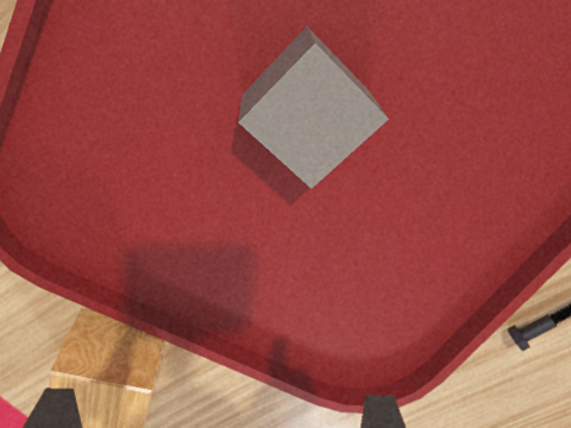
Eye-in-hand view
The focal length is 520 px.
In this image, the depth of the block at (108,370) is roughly 25.2 centimeters.
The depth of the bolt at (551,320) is 28.7 centimeters.
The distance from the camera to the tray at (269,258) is 26.9 centimeters.
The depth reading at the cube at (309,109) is 19.2 centimeters.
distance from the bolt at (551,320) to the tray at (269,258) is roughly 15.6 centimeters
